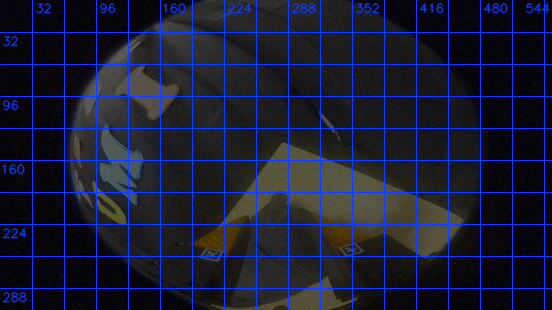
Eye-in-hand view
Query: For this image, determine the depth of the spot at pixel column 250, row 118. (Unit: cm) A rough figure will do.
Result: ~50 cm
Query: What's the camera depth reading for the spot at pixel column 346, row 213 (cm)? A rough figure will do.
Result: ~19 cm
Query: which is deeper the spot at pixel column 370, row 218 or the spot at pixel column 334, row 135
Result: the spot at pixel column 334, row 135
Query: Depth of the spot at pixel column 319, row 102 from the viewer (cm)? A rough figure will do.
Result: ~43 cm
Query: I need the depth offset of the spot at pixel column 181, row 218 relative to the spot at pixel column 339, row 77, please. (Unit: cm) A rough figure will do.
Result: ~18 cm
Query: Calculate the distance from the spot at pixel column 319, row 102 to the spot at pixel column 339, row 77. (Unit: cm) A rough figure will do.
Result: ~15 cm
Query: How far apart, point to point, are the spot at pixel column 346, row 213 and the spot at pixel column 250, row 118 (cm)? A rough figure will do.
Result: ~47 cm
